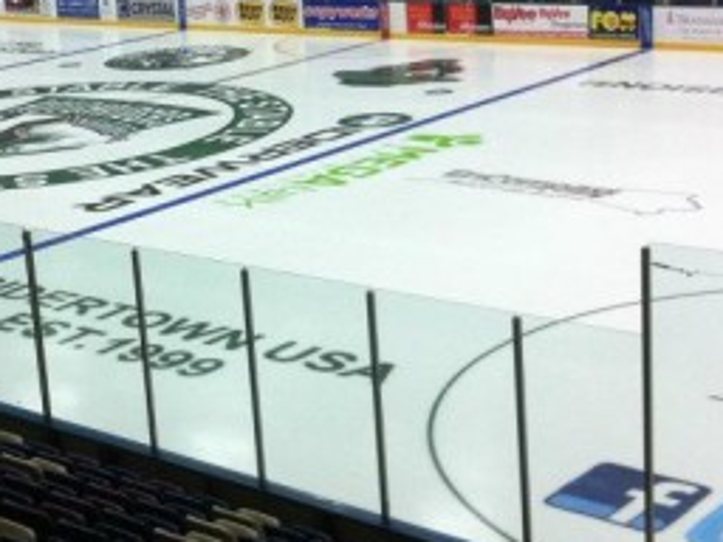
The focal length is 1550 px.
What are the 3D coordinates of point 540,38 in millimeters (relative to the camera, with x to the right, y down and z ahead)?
(3121, -4076, 27421)

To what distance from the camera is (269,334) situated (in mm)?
8767

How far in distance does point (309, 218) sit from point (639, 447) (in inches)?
292

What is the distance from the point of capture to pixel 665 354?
876 centimetres

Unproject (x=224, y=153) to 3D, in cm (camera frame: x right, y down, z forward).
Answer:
(-171, -146, 1936)

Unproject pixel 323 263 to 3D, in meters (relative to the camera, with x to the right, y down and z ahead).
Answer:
(-0.35, -0.07, 14.40)

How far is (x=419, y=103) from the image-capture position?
22.3m

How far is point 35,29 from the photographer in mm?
33484

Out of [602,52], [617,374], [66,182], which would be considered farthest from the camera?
[602,52]

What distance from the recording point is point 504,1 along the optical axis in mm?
27771

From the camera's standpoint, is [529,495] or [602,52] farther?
[602,52]

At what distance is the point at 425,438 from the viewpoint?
28.5 ft

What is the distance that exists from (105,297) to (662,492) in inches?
135

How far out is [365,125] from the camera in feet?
68.4

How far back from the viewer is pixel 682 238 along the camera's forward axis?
14.9m

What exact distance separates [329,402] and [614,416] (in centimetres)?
153

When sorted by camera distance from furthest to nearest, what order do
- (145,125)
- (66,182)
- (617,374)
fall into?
(145,125) > (66,182) > (617,374)

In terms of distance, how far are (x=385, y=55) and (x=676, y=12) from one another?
4.87 metres

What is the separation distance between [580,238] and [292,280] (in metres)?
6.83

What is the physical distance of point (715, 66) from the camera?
24.3 metres

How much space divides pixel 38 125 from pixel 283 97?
3770 mm

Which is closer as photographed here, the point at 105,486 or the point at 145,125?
the point at 105,486

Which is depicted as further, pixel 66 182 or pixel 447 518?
pixel 66 182
